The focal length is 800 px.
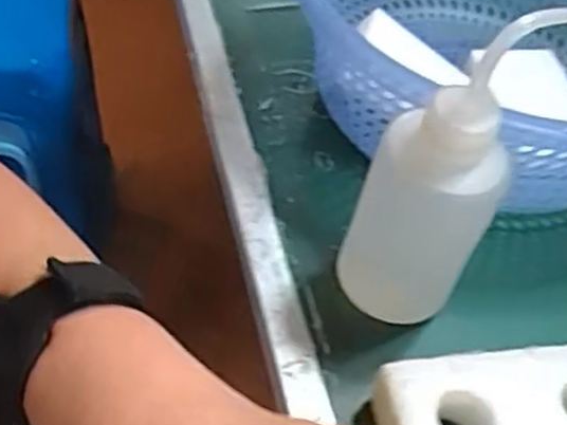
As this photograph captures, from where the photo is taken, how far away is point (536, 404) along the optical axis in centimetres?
38.5

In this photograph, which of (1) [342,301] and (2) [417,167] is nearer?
(2) [417,167]

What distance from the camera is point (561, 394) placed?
39.1 cm

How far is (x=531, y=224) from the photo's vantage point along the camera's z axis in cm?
50.0

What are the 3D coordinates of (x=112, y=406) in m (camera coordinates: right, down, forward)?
(-0.056, 0.063, 0.263)

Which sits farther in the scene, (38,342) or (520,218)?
(520,218)

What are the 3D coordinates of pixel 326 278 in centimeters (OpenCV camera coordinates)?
(2.3, 3.6, 44.9)

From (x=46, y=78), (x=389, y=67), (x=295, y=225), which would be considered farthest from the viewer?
(x=46, y=78)

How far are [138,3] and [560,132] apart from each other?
1459 mm

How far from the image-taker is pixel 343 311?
439 mm

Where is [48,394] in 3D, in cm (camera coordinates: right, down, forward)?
(-8.1, 6.3, 27.6)

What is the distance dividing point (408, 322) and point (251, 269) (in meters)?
0.09

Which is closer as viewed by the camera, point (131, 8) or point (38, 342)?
point (38, 342)

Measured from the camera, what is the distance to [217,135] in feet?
1.65

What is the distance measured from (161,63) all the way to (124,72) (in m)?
0.10

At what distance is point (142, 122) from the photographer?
1717 mm

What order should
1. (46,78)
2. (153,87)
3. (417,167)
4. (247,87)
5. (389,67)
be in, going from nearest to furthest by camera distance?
(417,167) → (389,67) → (247,87) → (46,78) → (153,87)

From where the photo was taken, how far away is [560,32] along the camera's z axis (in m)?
0.60

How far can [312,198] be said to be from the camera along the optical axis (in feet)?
1.59

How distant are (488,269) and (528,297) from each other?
2.6 cm

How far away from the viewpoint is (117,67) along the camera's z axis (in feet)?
5.72

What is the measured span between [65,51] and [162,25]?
2.895ft

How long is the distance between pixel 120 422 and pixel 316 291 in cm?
20.0
